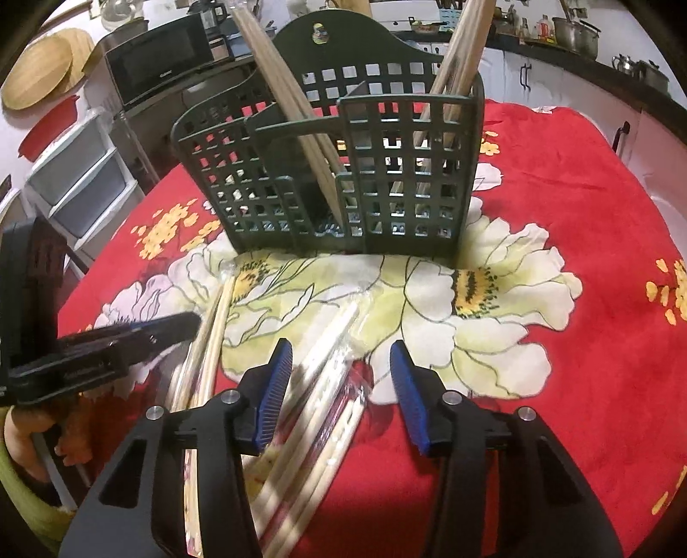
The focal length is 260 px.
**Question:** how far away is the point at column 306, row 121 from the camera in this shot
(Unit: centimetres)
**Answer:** 11

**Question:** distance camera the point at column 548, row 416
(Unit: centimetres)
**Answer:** 9

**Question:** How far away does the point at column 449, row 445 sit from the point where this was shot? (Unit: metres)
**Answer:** 0.06

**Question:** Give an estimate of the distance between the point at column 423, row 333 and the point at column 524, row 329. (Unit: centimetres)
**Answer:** 6

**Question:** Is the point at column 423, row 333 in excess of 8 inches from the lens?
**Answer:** No

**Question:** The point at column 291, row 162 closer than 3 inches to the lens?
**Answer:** No

